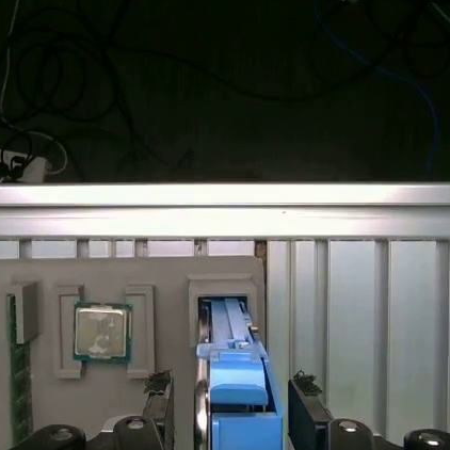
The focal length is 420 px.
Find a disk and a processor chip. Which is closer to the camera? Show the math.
Disk: pixel (237, 433), depth ≈ 12.3 cm
Processor chip: pixel (101, 332), depth ≈ 26.5 cm
Comparison: 12.3 < 26.5
Answer: disk
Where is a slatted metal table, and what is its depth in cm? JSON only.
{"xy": [407, 316], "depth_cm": 27.8}
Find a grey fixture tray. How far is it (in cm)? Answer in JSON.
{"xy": [173, 273], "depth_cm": 27.5}
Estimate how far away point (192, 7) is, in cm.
109.5
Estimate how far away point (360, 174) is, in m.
1.099
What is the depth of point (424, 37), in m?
1.082
